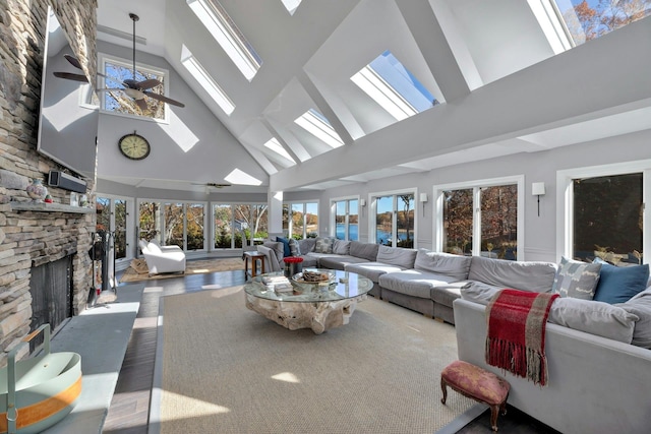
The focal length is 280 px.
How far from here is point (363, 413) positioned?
1970mm

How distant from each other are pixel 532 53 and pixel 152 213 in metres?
9.78

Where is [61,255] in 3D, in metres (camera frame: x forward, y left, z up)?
(2.71, 2.55, -0.37)

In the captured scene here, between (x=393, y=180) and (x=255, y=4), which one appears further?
(x=393, y=180)

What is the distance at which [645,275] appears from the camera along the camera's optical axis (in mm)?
2463

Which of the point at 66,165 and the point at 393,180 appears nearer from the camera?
the point at 66,165

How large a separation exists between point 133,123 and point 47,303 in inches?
213

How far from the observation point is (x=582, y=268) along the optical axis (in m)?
2.87

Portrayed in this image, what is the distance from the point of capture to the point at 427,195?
5.80m

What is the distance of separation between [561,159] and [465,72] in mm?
2339

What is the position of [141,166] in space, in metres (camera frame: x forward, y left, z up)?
(6.60, 4.32, 1.20)

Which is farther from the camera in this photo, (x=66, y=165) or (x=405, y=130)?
(x=405, y=130)

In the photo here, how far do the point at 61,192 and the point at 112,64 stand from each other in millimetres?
5482

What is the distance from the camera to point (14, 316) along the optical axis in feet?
6.15

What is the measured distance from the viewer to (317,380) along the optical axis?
2.37m

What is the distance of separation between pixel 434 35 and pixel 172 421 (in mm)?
3612

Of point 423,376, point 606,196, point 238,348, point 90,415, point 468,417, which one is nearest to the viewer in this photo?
point 90,415

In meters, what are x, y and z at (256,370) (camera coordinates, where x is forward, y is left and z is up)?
(2.53, 0.62, -1.39)

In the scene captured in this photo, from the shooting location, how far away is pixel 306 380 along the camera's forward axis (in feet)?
7.77

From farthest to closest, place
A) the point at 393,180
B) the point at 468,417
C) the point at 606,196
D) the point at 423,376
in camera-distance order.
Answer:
the point at 393,180 > the point at 606,196 > the point at 423,376 > the point at 468,417

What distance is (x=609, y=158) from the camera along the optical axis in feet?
11.1

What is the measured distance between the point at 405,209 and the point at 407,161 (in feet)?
9.91

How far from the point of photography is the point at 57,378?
1534mm
